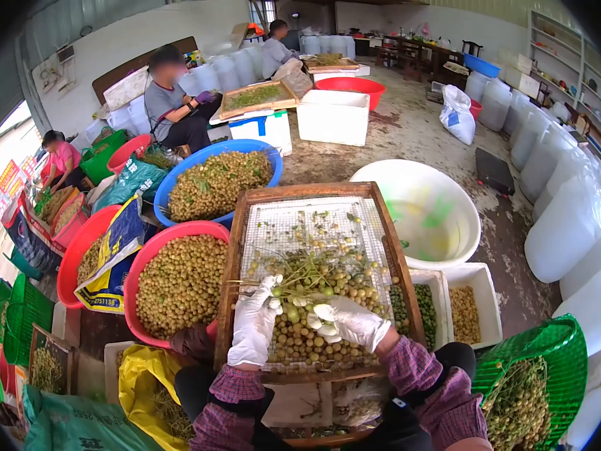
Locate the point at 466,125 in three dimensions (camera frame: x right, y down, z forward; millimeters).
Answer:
(1004, -625, 1033)

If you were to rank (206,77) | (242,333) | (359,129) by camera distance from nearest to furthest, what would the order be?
(242,333), (359,129), (206,77)

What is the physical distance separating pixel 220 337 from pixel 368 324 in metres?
0.305

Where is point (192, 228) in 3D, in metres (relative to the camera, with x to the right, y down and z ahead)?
(-0.375, 0.006, 0.739)

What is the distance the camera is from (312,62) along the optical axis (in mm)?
1670

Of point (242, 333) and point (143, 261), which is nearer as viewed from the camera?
point (242, 333)

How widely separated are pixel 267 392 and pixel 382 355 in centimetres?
20.0

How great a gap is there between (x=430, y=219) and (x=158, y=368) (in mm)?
1080

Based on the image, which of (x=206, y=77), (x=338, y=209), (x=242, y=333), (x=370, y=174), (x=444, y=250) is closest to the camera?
(x=242, y=333)

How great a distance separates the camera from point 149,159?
1103mm

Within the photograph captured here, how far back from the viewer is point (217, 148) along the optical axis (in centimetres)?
100.5

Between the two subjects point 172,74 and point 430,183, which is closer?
point 430,183

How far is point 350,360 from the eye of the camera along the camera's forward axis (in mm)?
395

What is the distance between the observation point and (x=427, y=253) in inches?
31.54

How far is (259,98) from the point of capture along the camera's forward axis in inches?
45.71

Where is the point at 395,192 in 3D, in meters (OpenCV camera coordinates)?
(0.423, -0.151, 0.961)

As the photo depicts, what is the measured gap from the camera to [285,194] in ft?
2.254

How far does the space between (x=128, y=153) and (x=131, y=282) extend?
3.308 feet

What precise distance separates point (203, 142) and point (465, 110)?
1547 mm

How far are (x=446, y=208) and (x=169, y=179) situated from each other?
4.195 feet

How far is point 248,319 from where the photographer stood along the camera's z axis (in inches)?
12.05

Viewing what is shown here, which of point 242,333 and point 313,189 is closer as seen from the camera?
point 242,333

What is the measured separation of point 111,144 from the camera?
1.516 metres
